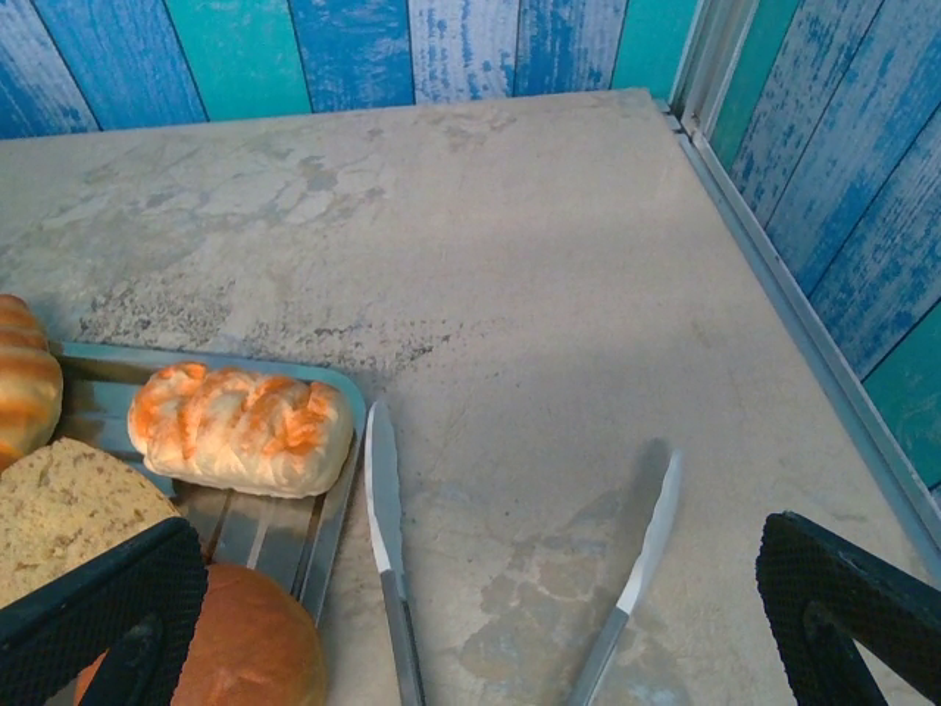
Input: After a horizontal flip (left swapped with right), which half of the image would the bun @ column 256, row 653 be in, left or right?
[A] left [B] right
Output: B
Input: Would the croissant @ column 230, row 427 be on the left or right hand side of a person looking over the camera's shoulder?
[A] left [B] right
Output: A
Input: Sideways bump of the bun with the gripper: leading edge is right or left, camera view?
[A] right [B] left
Output: B
Input: In the camera image, which side of the croissant, left or right, is the one farther from the gripper?
[A] left [B] right
Output: A
